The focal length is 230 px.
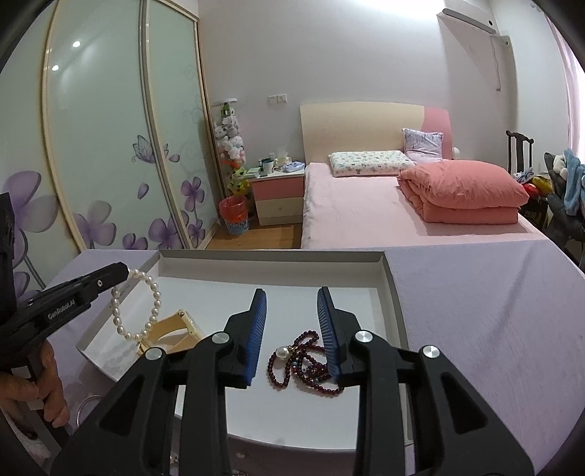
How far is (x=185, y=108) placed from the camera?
1.491 m

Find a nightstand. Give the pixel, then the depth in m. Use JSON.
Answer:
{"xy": [279, 198], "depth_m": 1.895}

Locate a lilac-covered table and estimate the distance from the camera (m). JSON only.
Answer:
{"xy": [474, 311], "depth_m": 0.180}

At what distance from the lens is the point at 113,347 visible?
183 mm

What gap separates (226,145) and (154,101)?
82.1 cm

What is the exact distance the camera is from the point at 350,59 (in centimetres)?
151.4

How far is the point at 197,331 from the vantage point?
177 mm

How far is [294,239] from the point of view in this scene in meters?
1.794

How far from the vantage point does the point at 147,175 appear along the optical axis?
1167mm

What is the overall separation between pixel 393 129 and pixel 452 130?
0.711 meters

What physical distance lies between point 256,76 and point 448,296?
2.191m

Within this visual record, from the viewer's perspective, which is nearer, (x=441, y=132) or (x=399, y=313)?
(x=399, y=313)

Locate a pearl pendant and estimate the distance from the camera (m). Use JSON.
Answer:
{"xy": [283, 353], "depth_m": 0.177}

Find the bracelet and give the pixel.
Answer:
(136, 306)

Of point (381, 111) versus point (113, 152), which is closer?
point (113, 152)

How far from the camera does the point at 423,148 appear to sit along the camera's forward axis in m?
1.648

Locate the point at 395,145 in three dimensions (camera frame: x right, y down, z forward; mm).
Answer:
(942, -840, 1796)

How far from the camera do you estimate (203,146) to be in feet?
6.036

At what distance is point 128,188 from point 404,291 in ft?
4.454

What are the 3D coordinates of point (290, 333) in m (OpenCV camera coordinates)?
(-0.002, 0.092, 0.206)

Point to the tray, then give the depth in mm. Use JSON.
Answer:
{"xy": [271, 256], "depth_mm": 279}

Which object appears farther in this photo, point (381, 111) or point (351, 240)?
point (381, 111)

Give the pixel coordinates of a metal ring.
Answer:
[86, 406]
